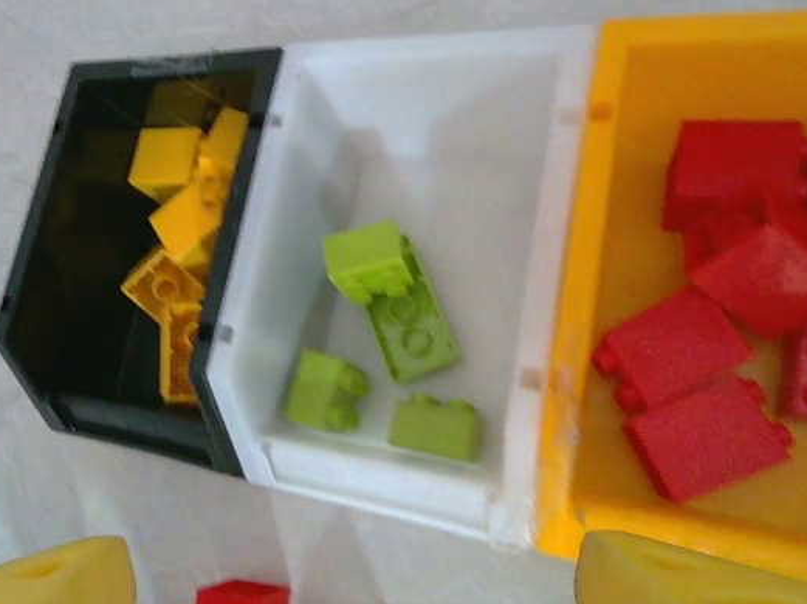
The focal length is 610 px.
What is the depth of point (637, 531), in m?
0.196
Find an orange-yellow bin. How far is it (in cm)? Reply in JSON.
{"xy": [750, 67], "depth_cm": 19.4}
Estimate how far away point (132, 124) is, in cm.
32.5
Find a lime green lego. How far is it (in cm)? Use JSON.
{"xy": [327, 389], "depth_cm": 25.9}
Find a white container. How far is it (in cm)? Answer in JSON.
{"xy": [440, 133], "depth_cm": 27.6}
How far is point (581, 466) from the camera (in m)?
0.243
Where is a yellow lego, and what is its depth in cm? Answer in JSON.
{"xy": [161, 164], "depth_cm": 32.2}
